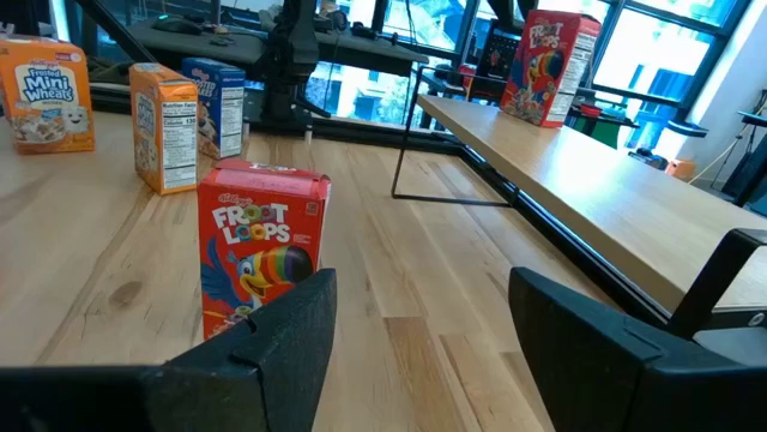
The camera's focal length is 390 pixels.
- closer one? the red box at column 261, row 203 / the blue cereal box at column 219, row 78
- That would be the red box.
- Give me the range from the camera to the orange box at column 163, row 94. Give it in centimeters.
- Depth: 38.2 cm.
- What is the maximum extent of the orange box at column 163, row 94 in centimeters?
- Probably 13.5 cm.
